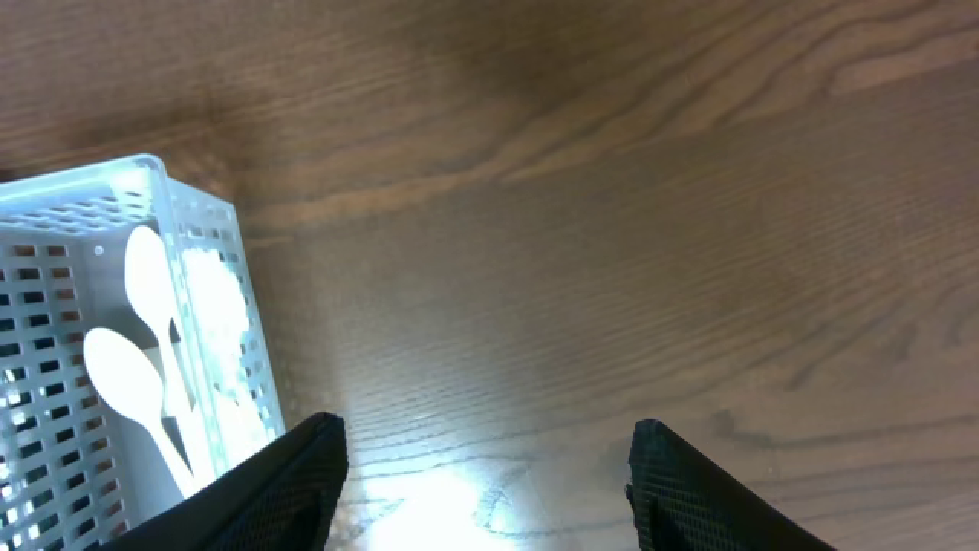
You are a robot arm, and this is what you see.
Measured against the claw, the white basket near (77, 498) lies left.
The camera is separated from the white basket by two hundred eighty millimetres.
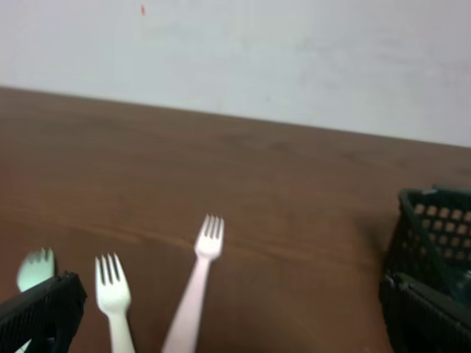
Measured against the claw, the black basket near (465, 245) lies right.
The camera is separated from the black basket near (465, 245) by three hundred seventeen millimetres.
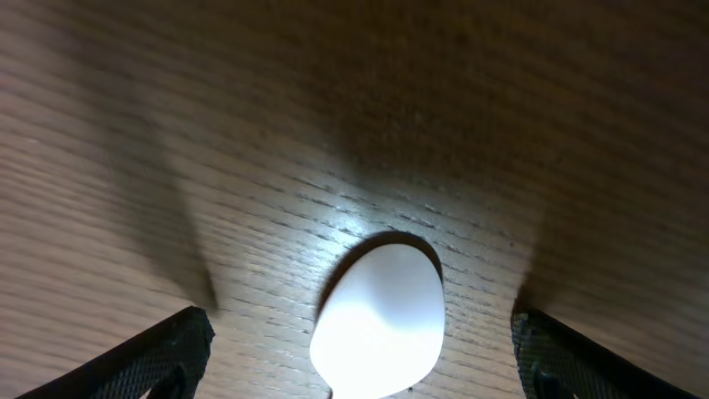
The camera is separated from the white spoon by ninety-one millimetres.
